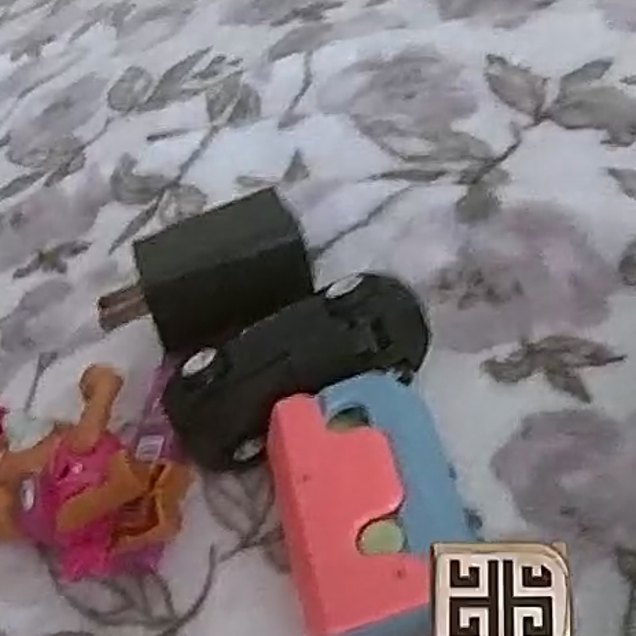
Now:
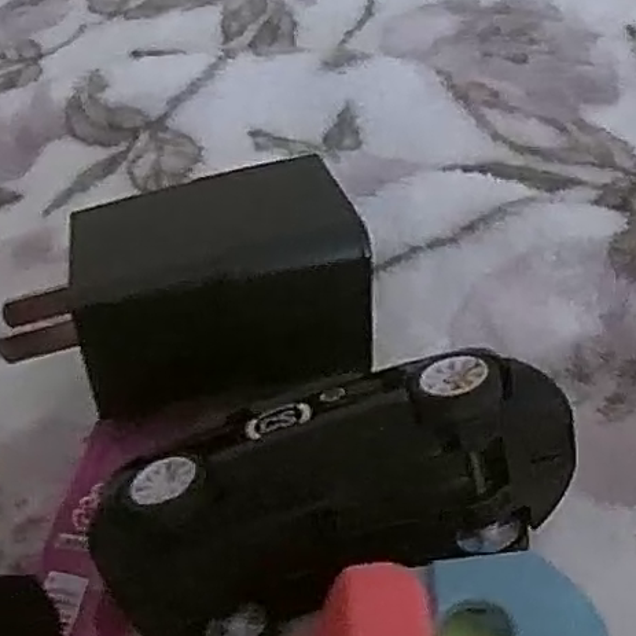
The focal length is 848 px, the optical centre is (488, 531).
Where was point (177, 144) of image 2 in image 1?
[189, 195]
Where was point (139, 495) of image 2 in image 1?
[187, 370]
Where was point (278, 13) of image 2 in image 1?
[245, 93]
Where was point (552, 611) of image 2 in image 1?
[392, 400]
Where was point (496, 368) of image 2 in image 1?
[368, 277]
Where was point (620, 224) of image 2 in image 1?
[463, 192]
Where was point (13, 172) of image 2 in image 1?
[81, 229]
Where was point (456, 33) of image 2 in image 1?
[368, 86]
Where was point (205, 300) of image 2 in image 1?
[214, 274]
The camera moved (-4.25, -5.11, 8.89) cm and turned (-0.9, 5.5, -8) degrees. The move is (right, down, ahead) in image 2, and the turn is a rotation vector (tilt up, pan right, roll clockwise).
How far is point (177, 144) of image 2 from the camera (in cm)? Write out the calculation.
Same point in image 1: (189, 195)
Lens distortion: too large to triangulate
Estimated depth ≈ 18.8 cm
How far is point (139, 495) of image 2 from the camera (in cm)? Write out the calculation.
Same point in image 1: (187, 370)
Lens distortion: too large to triangulate
Estimated depth ≈ 10.7 cm
